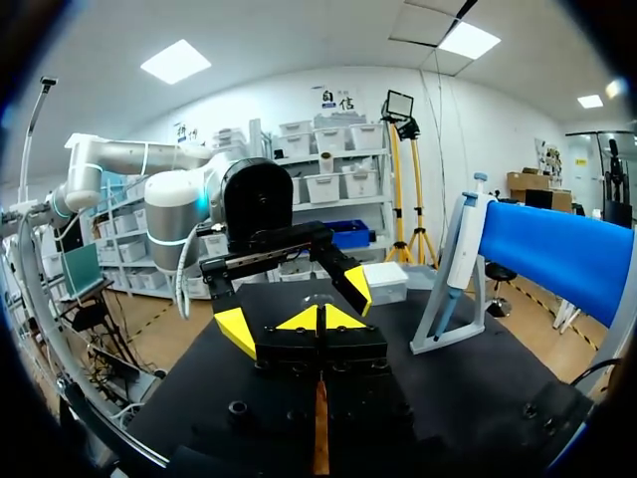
The range from the camera to the pipette at 457,250 is 0.22 m.
Measured from the camera, the point at 330,139 is 1.72 m away.
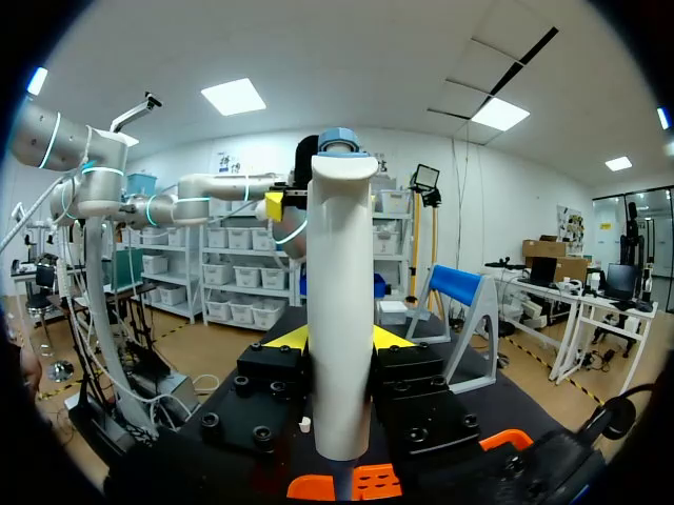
The range from the camera to the pipette at 339,317 is 0.08 m.
Measured from the camera, the point at 221,117 is 2.22 m away.
